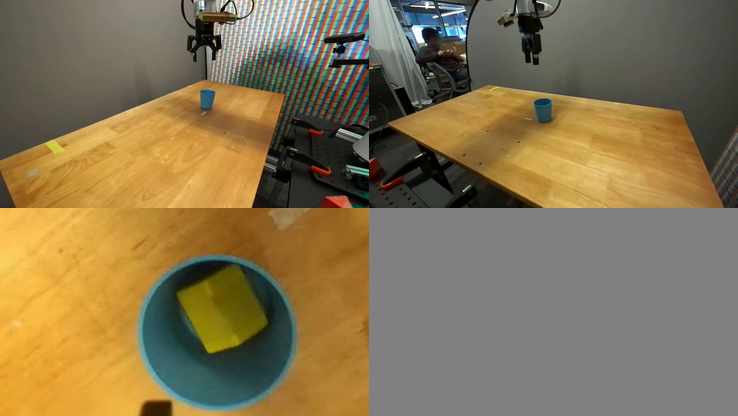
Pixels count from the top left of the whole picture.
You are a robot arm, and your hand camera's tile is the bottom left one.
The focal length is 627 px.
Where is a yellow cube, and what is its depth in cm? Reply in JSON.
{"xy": [224, 311], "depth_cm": 35.7}
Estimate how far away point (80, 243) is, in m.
0.395
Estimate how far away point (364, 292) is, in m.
0.397
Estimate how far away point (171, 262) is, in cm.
39.7
